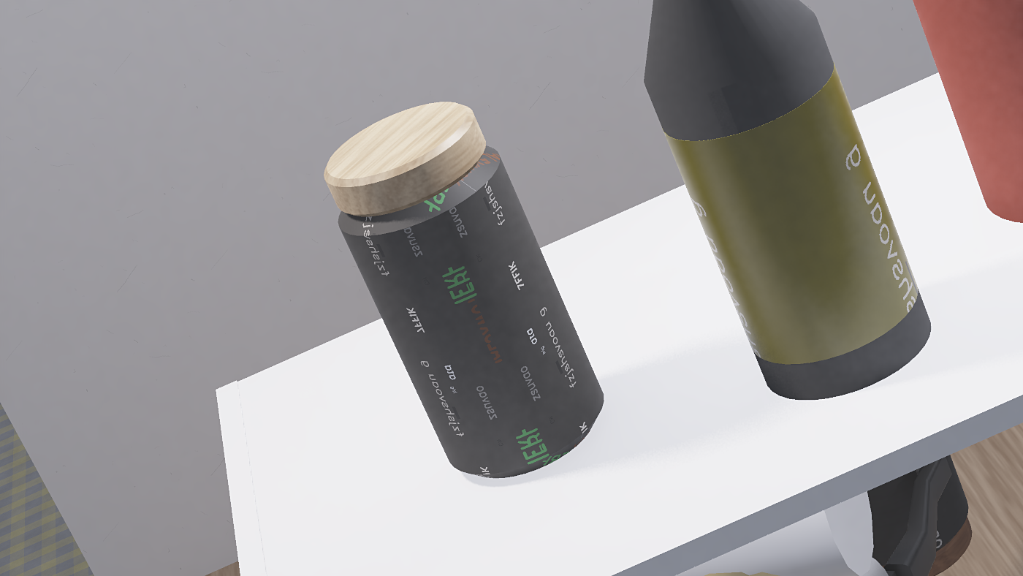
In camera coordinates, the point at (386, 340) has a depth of 3.7 feet.
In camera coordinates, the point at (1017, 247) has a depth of 3.2 feet.
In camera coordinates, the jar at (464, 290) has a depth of 3.0 feet.
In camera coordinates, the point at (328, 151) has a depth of 7.2 feet.
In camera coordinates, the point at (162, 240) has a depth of 7.2 feet.
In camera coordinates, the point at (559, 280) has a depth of 3.6 feet.
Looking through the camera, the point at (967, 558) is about 6.2 feet away.
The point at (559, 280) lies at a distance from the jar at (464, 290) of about 0.6 feet.
